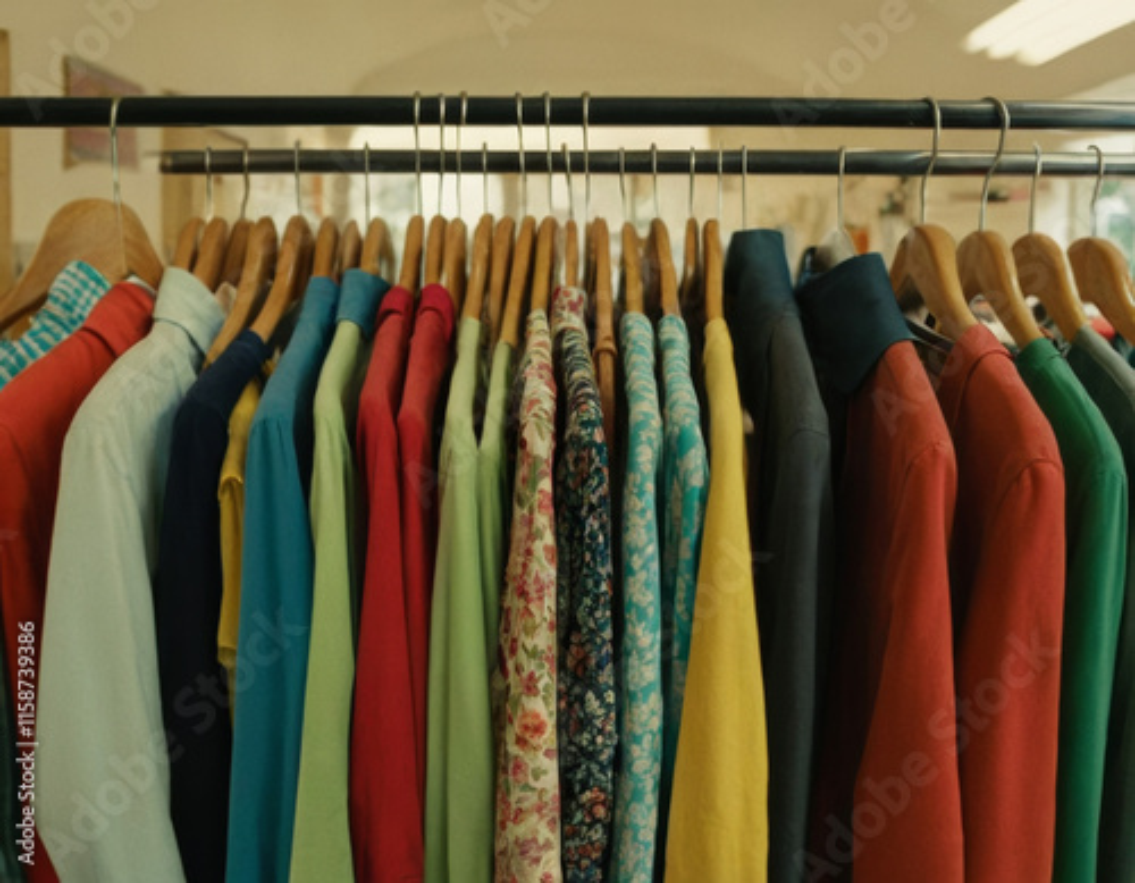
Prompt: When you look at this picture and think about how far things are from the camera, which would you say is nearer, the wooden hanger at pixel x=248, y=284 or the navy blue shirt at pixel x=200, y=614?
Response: the navy blue shirt

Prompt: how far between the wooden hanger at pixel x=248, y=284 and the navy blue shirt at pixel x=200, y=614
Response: 39.0 centimeters

